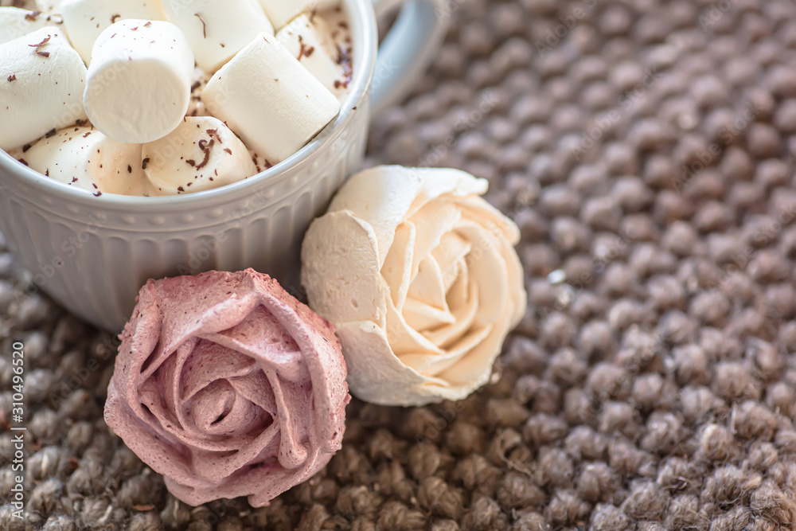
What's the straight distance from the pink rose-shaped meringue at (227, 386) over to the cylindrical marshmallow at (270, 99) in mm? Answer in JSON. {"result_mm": 63}
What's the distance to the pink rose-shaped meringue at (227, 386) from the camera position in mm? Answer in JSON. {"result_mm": 243}
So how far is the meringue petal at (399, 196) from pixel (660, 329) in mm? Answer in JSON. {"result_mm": 87}
